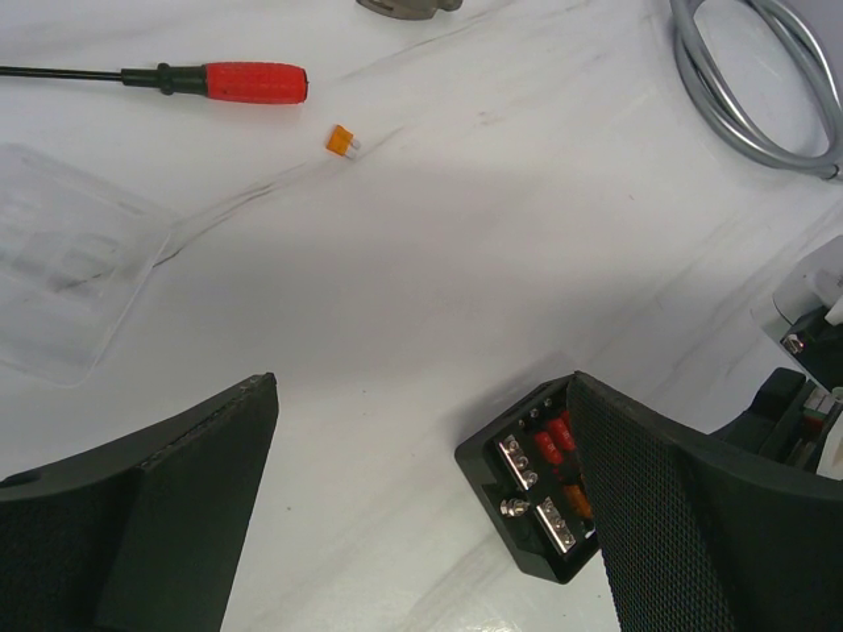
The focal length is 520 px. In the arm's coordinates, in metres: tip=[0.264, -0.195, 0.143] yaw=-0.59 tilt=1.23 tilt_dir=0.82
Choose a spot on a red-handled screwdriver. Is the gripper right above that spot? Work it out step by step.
Red-handled screwdriver: pixel (246, 82)
Where the gripper would land: (300, 427)
Gap right in the picture ≈ -0.049 m
Gap up in the picture ≈ 0.188 m
Picture right, in the arm's axes = (cos(yaw), sin(yaw)) = (cos(-0.59), sin(-0.59)) = (0.831, -0.556)
Picture up, in the arm's axes = (-sin(yaw), cos(yaw)) = (0.556, 0.831)
Move = gap right * picture right + gap up * picture up = -0.049 * (0.831, -0.556) + 0.188 * (0.556, 0.831) = (0.064, 0.183) m
New position = tip + move = (0.264, -0.195) + (0.064, 0.183) = (0.328, -0.012) m
Distance to move = sqrt(0.064^2 + 0.183^2) = 0.194 m
Lined up (within 0.02 m)? 0.194 >= 0.02, so no
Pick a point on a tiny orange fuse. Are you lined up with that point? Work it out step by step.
Tiny orange fuse: pixel (340, 144)
Where the gripper would land: (300, 427)
Gap right in the picture ≈ 0.011 m
Gap up in the picture ≈ 0.174 m
Picture right, in the arm's axes = (cos(yaw), sin(yaw)) = (cos(-0.59), sin(-0.59)) = (0.831, -0.556)
Picture up, in the arm's axes = (-sin(yaw), cos(yaw)) = (0.556, 0.831)
Move = gap right * picture right + gap up * picture up = 0.011 * (0.831, -0.556) + 0.174 * (0.556, 0.831) = (0.106, 0.138) m
New position = tip + move = (0.264, -0.195) + (0.106, 0.138) = (0.370, -0.057) m
Distance to move = sqrt(0.106^2 + 0.138^2) = 0.174 m
Lined up (within 0.02 m)? 0.174 >= 0.02, so no
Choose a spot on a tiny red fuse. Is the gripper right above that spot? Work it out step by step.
Tiny red fuse: pixel (545, 444)
Where the gripper would land: (300, 427)
Gap right in the picture ≈ 0.129 m
Gap up in the picture ≈ -0.006 m
Picture right, in the arm's axes = (cos(yaw), sin(yaw)) = (cos(-0.59), sin(-0.59)) = (0.831, -0.556)
Picture up, in the arm's axes = (-sin(yaw), cos(yaw)) = (0.556, 0.831)
Move = gap right * picture right + gap up * picture up = 0.129 * (0.831, -0.556) + (-0.006) * (0.556, 0.831) = (0.104, -0.077) m
New position = tip + move = (0.264, -0.195) + (0.104, -0.077) = (0.368, -0.272) m
Distance to move = sqrt(0.104^2 + (-0.077)^2) = 0.129 m
Lined up (within 0.02 m)? 0.129 >= 0.02, so no
